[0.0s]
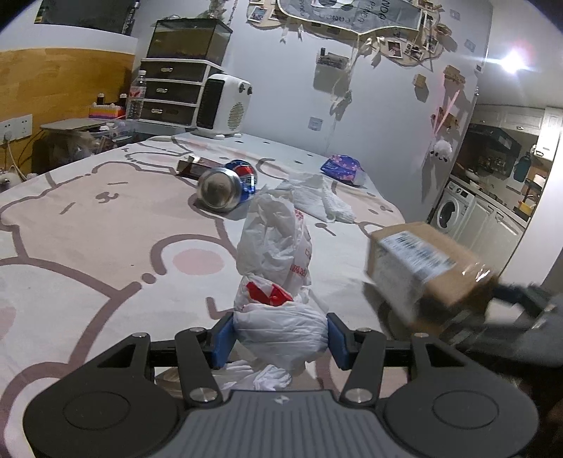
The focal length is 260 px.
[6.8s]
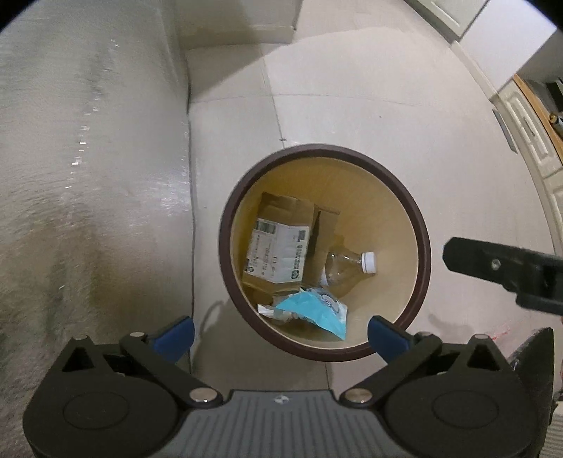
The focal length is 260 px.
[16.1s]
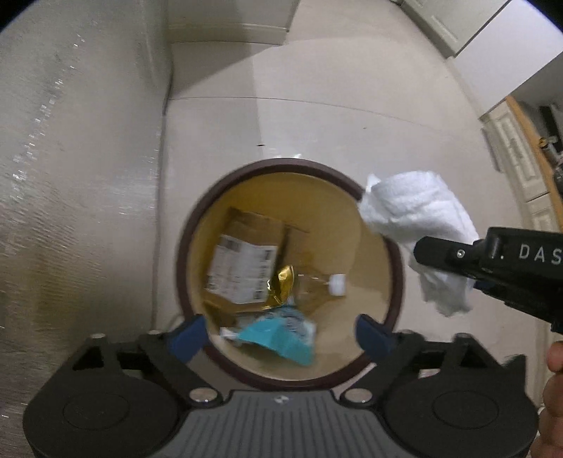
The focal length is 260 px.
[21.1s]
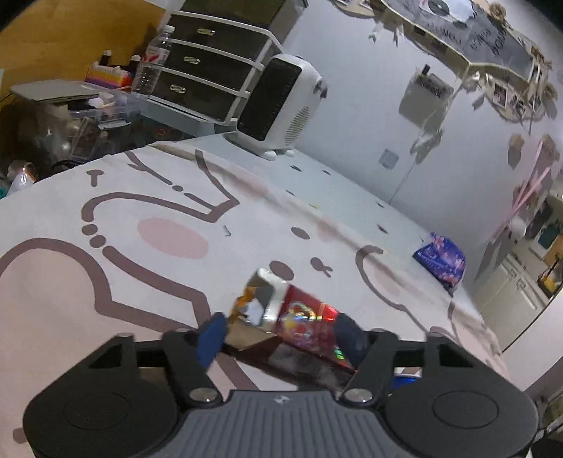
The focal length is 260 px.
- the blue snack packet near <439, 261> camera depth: 46.6 centimeters
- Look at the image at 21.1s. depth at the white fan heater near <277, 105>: 45.7 centimeters
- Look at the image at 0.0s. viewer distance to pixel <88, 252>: 20.5 centimeters
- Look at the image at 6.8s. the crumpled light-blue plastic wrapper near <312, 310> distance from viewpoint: 30.9 centimeters
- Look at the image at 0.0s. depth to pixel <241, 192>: 33.3 centimeters
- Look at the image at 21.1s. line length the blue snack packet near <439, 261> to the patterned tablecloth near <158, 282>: 50.4 centimeters
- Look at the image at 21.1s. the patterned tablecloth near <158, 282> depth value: 16.5 centimeters
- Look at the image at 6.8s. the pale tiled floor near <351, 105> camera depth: 65.4 centimeters
